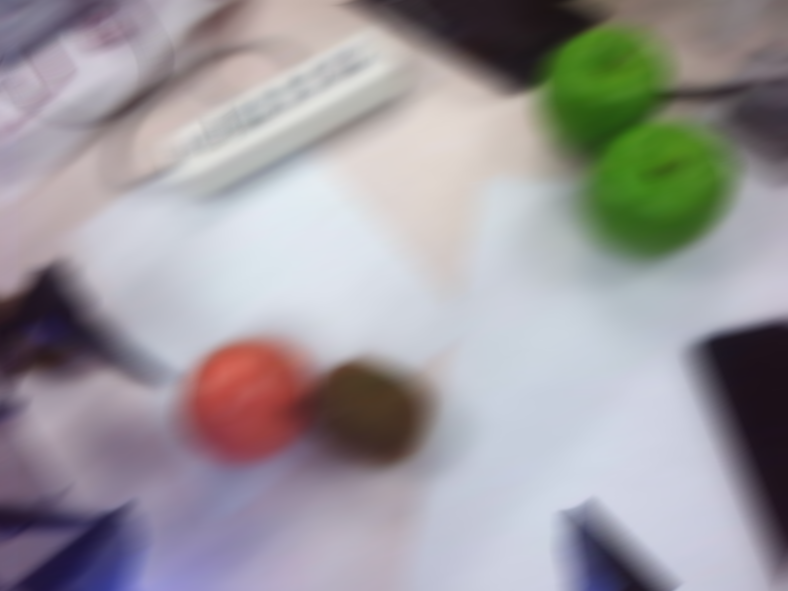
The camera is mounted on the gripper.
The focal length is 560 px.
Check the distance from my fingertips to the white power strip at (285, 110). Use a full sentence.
The distance separating the white power strip at (285, 110) from the fingertips is 15.8 inches.
